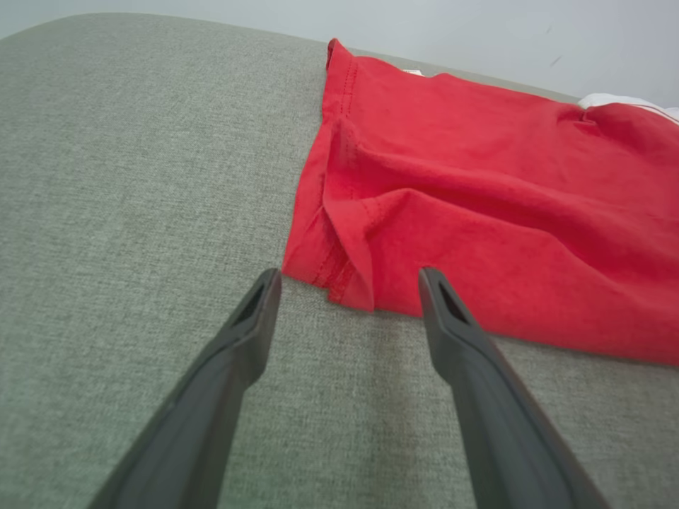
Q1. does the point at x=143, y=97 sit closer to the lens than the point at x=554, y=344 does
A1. No

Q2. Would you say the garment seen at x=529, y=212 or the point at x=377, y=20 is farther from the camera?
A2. The point at x=377, y=20 is farther.

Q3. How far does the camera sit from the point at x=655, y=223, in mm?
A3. Close to 174 millimetres.

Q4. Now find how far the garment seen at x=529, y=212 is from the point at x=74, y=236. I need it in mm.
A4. roughly 189 millimetres

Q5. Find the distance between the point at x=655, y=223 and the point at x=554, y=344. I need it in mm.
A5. Estimated: 107 millimetres.

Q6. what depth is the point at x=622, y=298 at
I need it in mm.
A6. Around 130 millimetres.

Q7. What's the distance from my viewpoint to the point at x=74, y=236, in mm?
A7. It's roughly 137 millimetres from the lens.

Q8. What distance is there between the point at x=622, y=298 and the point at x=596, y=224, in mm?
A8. roughly 35 millimetres

